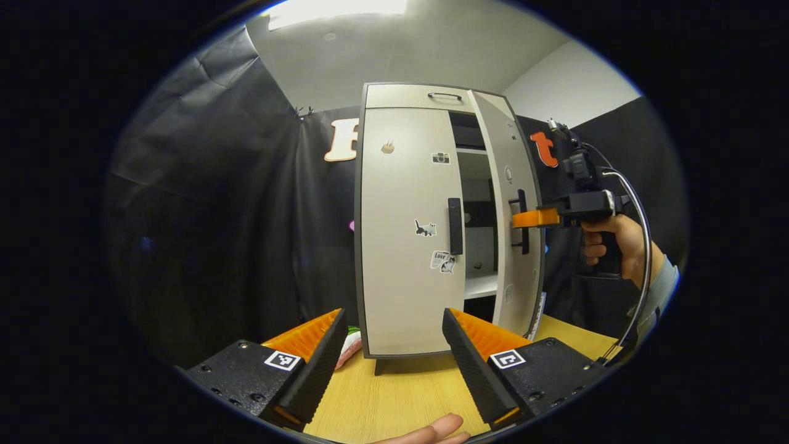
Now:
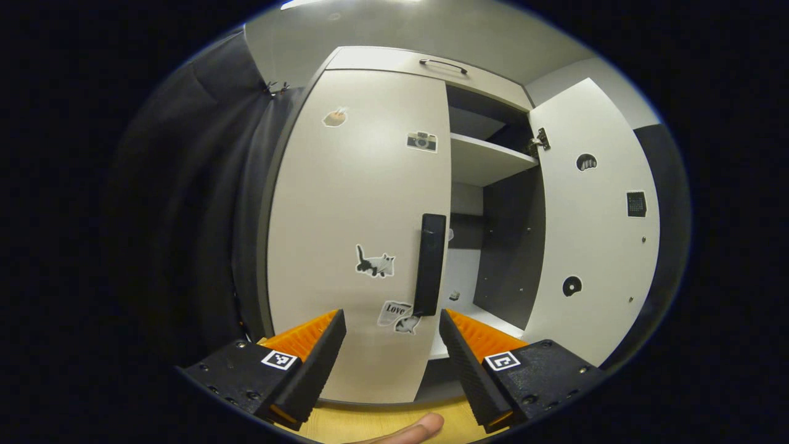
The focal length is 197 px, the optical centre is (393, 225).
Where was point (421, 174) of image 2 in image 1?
[443, 180]
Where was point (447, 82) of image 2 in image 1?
[449, 111]
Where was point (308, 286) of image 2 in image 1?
[388, 245]
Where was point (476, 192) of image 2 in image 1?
[484, 184]
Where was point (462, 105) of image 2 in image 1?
[462, 122]
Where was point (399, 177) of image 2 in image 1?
[432, 180]
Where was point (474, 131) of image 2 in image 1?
[475, 138]
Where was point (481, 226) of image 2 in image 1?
[490, 209]
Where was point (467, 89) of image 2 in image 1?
[463, 113]
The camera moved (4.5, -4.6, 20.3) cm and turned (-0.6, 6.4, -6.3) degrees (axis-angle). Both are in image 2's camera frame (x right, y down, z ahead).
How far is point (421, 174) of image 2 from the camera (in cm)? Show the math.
Same point in image 1: (443, 180)
Lens distortion: too large to triangulate
Depth ≈ 25.4 cm
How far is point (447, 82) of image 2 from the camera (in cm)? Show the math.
Same point in image 1: (449, 111)
Lens distortion: too large to triangulate
Depth ≈ 29.3 cm
